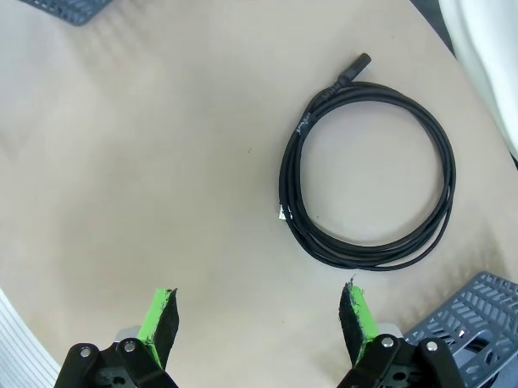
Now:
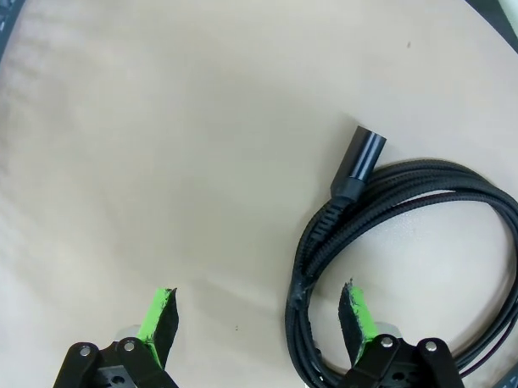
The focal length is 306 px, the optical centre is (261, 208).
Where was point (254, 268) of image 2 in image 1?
[280, 108]
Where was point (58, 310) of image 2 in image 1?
[115, 109]
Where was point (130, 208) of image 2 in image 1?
[224, 53]
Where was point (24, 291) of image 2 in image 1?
[93, 89]
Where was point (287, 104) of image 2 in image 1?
[329, 37]
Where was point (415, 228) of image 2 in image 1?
[377, 122]
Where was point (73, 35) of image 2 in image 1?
out of view
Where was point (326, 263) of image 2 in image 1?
[324, 113]
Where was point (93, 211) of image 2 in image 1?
[198, 47]
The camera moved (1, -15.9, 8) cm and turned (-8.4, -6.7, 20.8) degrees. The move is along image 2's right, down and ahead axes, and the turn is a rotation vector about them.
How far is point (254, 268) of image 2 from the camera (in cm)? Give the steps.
Match in image 1: (280, 108)
Lens distortion: small
Corrected for the turn = (280, 108) rotated by (8.4, 6.7, -20.8) degrees = (270, 48)
Parallax in y = 48 - 268 = -220 px
Pixels from centre = 48 - 208 = -160 px
Depth = (focal length × move down - pixels from centre × move ahead) / parallax = (306 × (-15.9) - (-160) × 8) / (-220) = (-4865.4 - (-1280)) / (-220) = -3585.4 / (-220) = 16.3 cm
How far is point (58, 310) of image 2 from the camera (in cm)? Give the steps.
Match in image 1: (115, 109)
Lens distortion: too large to triangulate
Estimated depth ≈ 18.4 cm
